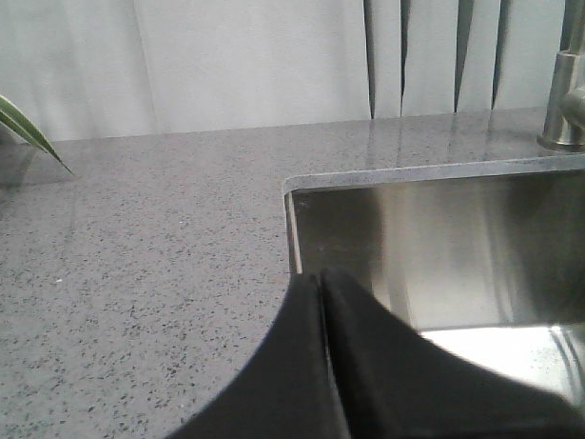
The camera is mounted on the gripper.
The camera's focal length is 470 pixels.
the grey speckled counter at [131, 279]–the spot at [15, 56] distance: 391 mm
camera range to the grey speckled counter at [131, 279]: 310 mm
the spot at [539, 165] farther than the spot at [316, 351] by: 382 mm
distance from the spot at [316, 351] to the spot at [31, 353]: 236 mm
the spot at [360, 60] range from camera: 545 mm
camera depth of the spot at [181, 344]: 253 mm
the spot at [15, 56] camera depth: 537 mm
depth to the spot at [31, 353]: 255 mm
